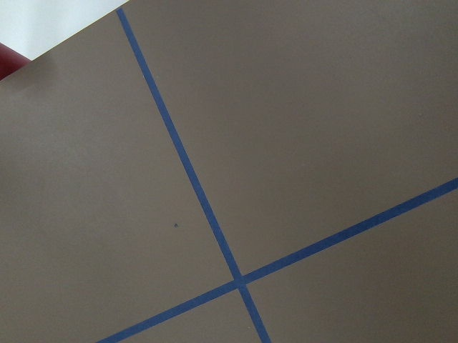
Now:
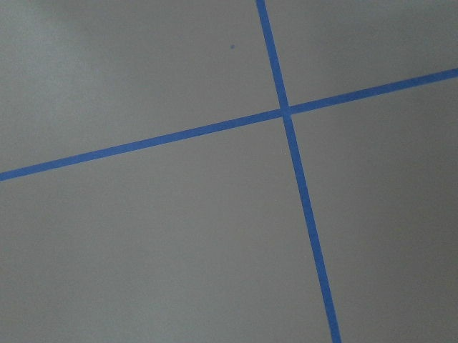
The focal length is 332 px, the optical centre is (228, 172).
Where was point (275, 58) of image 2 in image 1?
[218, 229]
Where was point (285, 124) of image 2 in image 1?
[243, 296]
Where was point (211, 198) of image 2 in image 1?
out of view
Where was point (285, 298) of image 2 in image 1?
out of view
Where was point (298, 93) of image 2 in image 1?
[248, 261]
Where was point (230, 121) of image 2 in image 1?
[187, 301]
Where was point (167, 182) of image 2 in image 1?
out of view
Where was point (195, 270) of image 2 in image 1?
out of view
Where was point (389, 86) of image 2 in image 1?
[337, 236]
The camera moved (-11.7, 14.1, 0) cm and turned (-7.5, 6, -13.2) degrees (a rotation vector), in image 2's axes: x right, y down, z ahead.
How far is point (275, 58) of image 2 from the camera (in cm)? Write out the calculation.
In image 1: (218, 229)
Lens distortion: small
Corrected for the turn = (218, 229) rotated by (7.5, -6, 13.2) degrees = (176, 178)
Disparity in y = 178 − 58 = 120 px
Pixels from centre = 178 − 172 = 6 px
Depth = (focal length × move down − pixels from centre × move ahead) / disparity = (332 × 14.1 − 6 × 0) / 120 = (4681.2 − 0) / 120 = 4681.2 / 120 = 39.0 cm
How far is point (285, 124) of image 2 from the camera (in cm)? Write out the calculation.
In image 1: (243, 296)
Lens distortion: small
Corrected for the turn = (243, 296) rotated by (7.5, -6, 13.2) degrees = (186, 246)
Disparity in y = 246 − 124 = 122 px
Pixels from centre = 246 − 172 = 74 px
Depth = (focal length × move down − pixels from centre × move ahead) / disparity = (332 × 14.1 − 74 × 0) / 122 = (4681.2 − 0) / 122 = 4681.2 / 122 = 38.4 cm
